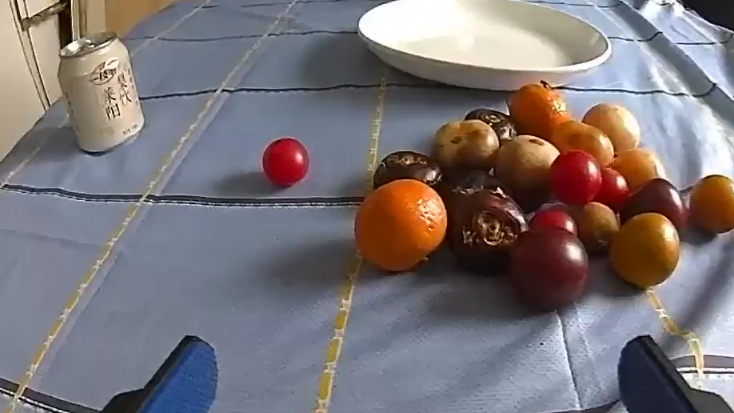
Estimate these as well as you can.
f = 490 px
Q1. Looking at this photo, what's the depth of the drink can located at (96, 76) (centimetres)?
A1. Approximately 31.6 centimetres.

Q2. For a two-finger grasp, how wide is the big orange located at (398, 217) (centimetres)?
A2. About 4.7 centimetres across.

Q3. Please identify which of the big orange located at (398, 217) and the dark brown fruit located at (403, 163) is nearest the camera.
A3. The big orange, by the look of it.

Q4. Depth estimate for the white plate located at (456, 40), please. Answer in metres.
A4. 0.527 metres, roughly.

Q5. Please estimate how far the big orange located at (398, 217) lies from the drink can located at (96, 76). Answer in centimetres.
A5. Somewhere around 27.7 centimetres.

